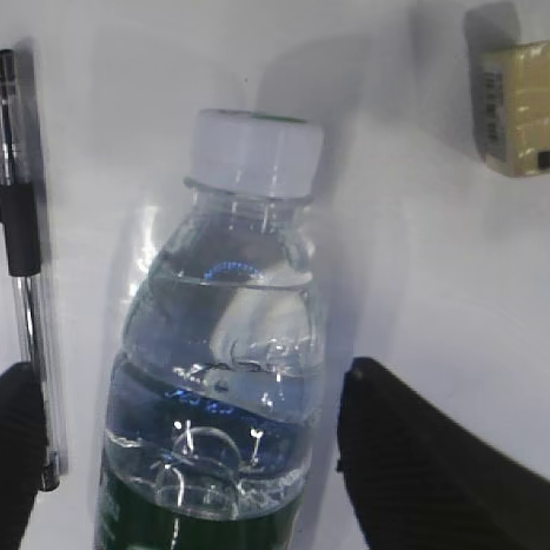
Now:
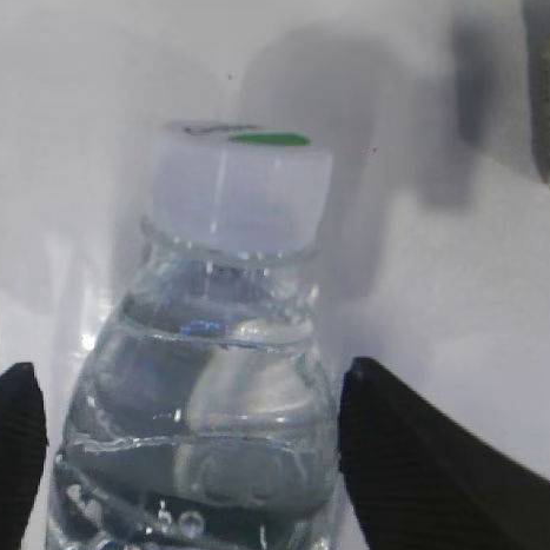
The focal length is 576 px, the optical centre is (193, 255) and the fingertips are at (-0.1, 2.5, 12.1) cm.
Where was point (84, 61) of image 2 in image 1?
[139, 65]
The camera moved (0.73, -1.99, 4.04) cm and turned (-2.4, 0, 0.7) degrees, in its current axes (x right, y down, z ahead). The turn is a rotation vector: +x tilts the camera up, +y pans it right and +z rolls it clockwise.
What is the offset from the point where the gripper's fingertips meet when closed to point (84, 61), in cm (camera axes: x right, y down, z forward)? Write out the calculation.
Match in image 1: (139, 65)
Lens distortion: small
Without the rotation = (139, 65) rotated by (2.4, 0, -0.7) degrees = (136, 39)
Disparity in x = 136 − 84 = 52 px
Pixels from centre = 136 − 193 = -57 px
Depth = (focal length × move right − pixels from centre × move ahead) ÷ disparity = (576 × 0.73 − (-57) × 4.04) ÷ 52 = (420.48 − (-230.28)) ÷ 52 = 650.76 ÷ 52 = 12.5 cm
Right of the camera = (x − centre x) × depth ÷ focal length = (84 − 193) × 12.5 ÷ 576 = -2.4 cm
Down from the camera = (y − centre y) × depth ÷ focal length = (61 − 255) × 12.5 ÷ 576 = -4.2 cm
From the fingertips = (right, down, depth) − fingertips = (-2.4, -4.2, 12.5) − (-0.1, 2.5, 12.1) = (-2.3, -6.7, 0.4) cm
Between the fingers? no
